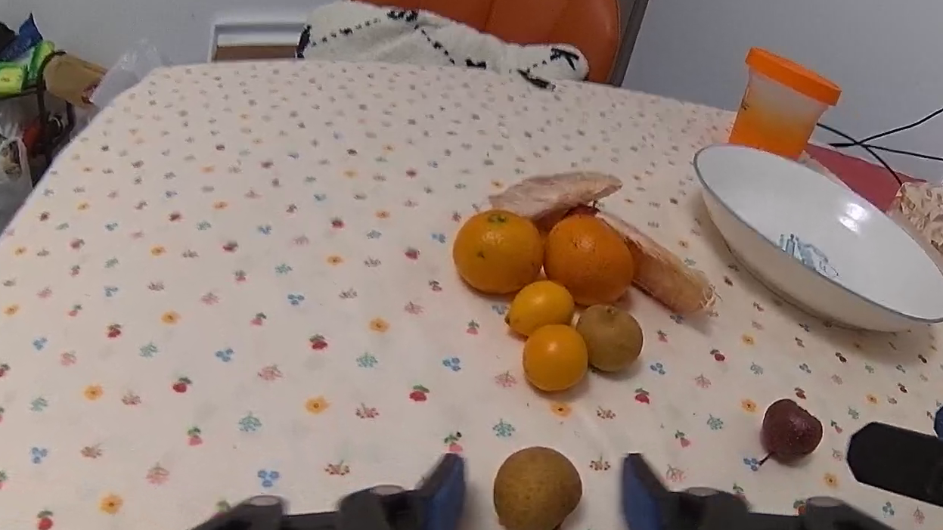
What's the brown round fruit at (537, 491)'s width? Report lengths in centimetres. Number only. 2.5
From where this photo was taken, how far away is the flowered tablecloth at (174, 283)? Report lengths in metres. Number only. 0.202
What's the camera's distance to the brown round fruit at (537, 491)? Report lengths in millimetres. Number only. 154
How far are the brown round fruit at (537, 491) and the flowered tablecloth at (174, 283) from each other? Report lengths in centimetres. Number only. 17.7
